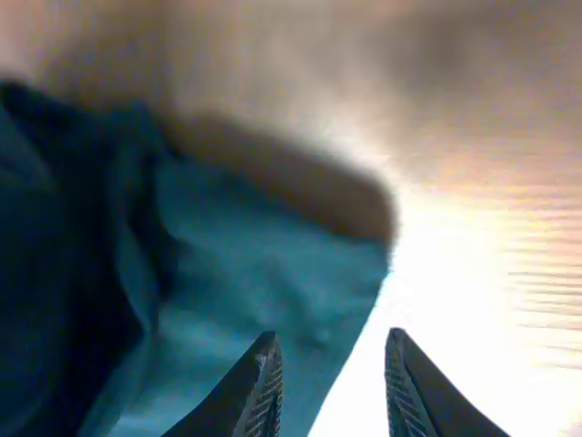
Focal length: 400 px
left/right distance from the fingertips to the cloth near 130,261 0.107 metres left
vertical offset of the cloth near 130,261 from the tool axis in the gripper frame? 0.037 metres down
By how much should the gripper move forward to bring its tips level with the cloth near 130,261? about 0.107 metres
